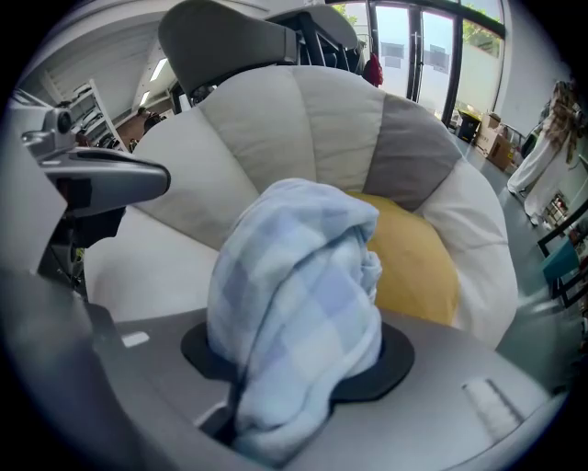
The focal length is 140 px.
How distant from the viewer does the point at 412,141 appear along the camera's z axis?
0.224 m

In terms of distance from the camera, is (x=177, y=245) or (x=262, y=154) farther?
(x=262, y=154)

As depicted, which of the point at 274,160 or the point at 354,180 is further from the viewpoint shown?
the point at 354,180

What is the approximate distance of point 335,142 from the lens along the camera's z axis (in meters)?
0.262

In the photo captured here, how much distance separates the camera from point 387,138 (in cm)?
25.0

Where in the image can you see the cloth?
(294, 295)

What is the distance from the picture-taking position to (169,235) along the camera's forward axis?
179mm

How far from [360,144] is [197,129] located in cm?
33.9

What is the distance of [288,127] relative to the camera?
9.29 inches

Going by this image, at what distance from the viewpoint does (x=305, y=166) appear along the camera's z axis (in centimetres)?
27.8

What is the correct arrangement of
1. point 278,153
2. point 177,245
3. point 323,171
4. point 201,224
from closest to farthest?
point 177,245
point 201,224
point 278,153
point 323,171

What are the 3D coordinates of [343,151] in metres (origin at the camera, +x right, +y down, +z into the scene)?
(0.103, -0.179, 0.270)

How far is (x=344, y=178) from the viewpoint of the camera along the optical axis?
0.298m

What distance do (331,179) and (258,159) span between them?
164 millimetres

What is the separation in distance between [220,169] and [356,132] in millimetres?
290

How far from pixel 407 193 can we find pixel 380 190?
0.200 feet

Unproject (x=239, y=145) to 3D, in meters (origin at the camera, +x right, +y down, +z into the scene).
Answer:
(-0.110, -0.168, 0.231)

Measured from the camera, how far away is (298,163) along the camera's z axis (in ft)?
0.879
